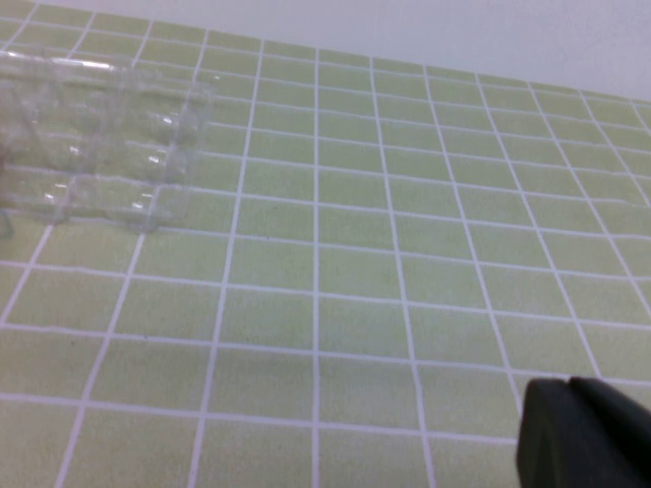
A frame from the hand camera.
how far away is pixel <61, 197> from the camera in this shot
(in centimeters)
34.0 cm.

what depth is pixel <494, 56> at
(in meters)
0.530 m.

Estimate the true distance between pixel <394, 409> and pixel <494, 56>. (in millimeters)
368 mm.

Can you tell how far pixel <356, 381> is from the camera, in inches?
11.1 in.

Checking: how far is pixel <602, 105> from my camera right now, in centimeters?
53.4 cm.

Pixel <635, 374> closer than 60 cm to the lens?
Yes.

